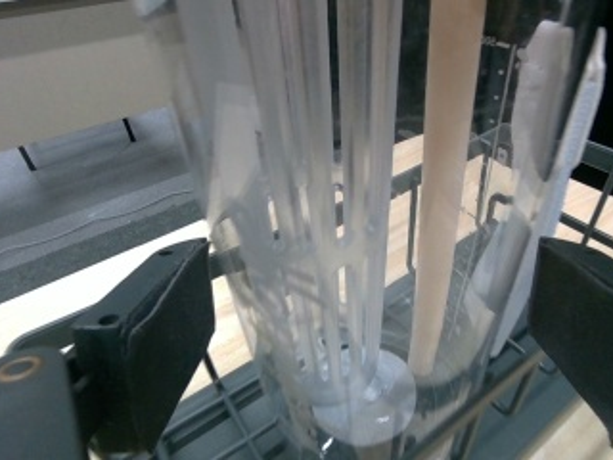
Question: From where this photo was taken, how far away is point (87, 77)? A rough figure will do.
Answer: Point (87, 77) appears at a camera distance of 1.3 m.

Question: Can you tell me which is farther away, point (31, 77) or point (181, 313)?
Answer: Between point (181, 313) and point (31, 77), the one that lies farther from the camera is point (31, 77).

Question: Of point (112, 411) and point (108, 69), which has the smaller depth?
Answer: Between point (112, 411) and point (108, 69), the one more in the foreground is point (112, 411).

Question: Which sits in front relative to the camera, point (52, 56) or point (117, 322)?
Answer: Comparing point (52, 56) and point (117, 322), the smaller distance from the camera belongs to point (117, 322).

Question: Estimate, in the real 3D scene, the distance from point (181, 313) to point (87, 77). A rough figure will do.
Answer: The vector from point (181, 313) to point (87, 77) has a length of 1.4 m.

